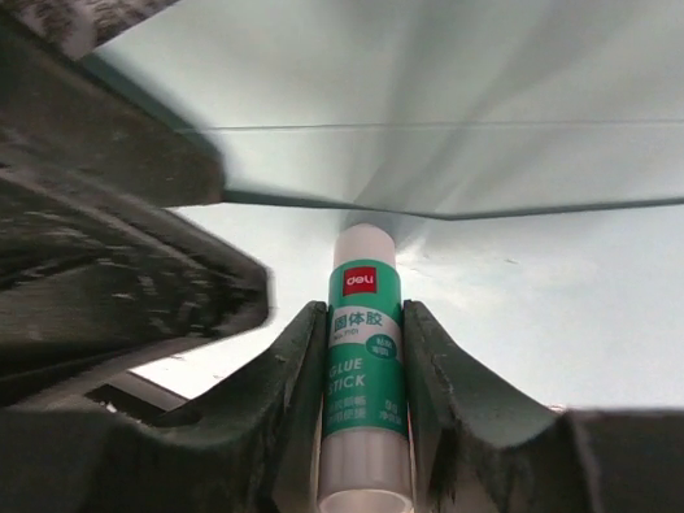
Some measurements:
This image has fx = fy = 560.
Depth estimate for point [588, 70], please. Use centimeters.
approx. 11.9 centimeters

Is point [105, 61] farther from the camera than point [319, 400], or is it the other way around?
point [105, 61]

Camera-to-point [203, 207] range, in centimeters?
approx. 17.4 centimeters

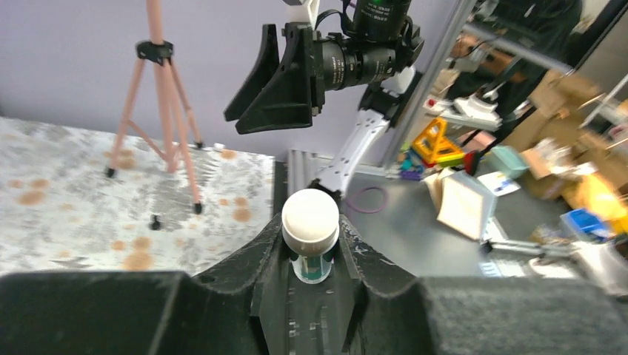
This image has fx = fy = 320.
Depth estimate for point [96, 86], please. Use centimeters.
approx. 76.6 centimeters

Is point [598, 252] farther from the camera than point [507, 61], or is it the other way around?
point [507, 61]

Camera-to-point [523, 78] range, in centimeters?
approx. 133.8 centimeters

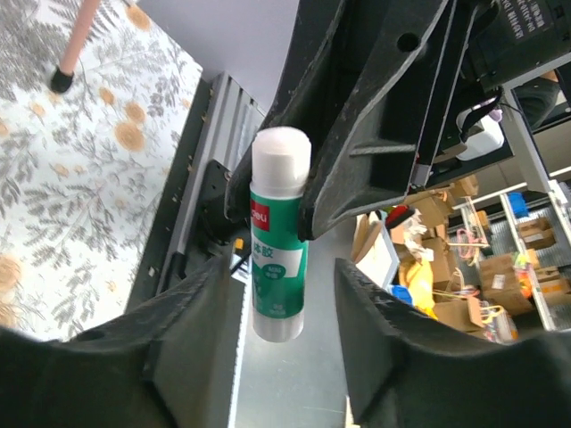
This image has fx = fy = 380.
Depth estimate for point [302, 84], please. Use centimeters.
approx. 13.8 centimeters

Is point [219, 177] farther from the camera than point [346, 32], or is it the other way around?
point [219, 177]

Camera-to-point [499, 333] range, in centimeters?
approx. 296.7 centimeters

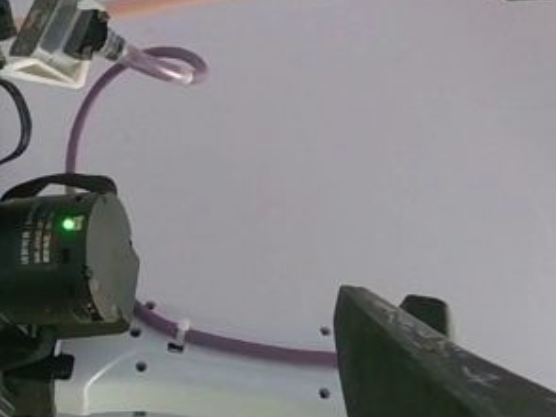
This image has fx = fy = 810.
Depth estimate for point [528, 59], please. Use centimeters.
approx. 81.4 centimeters

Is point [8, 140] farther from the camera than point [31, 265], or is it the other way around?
point [8, 140]

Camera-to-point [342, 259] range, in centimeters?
approx. 86.5 centimeters

